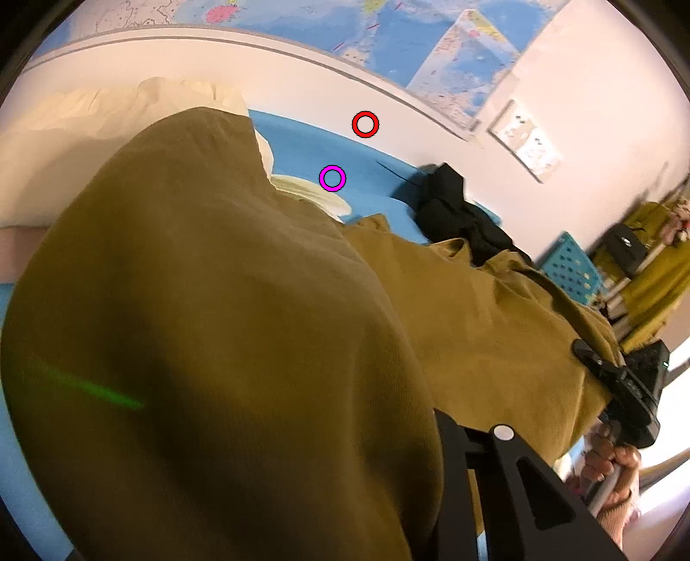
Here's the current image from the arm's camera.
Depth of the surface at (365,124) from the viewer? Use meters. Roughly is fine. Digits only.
0.33
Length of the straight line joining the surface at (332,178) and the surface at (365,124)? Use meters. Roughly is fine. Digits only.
0.10
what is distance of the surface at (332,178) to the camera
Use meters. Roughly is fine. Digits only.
0.33
